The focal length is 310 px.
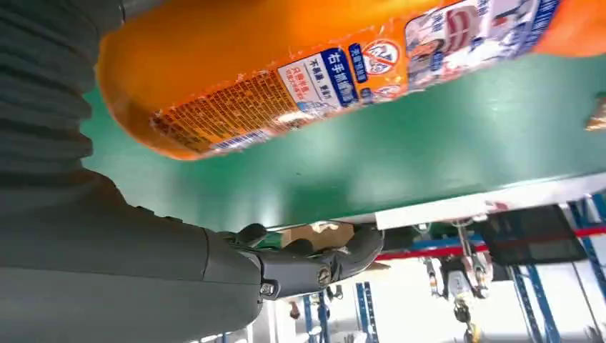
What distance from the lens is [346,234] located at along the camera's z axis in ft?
3.209

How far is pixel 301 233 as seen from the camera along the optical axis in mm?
938

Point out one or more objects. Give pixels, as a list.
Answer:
- bottle (286, 63)
